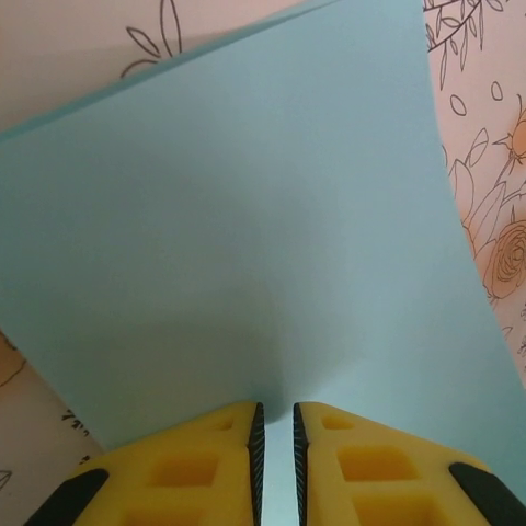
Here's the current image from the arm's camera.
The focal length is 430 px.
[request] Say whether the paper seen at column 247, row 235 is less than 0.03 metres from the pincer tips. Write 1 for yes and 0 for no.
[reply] 0
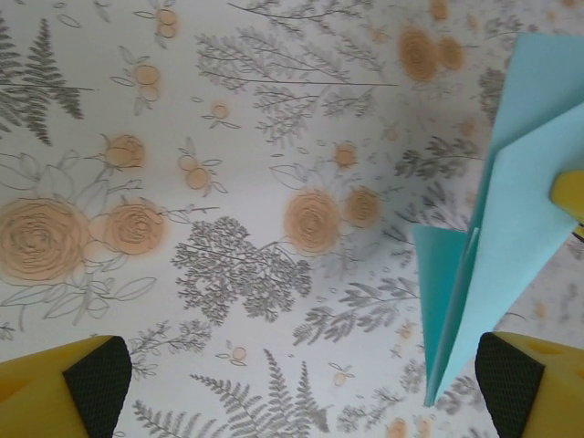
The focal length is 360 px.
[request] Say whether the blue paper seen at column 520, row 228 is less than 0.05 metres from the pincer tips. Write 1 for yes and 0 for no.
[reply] 0
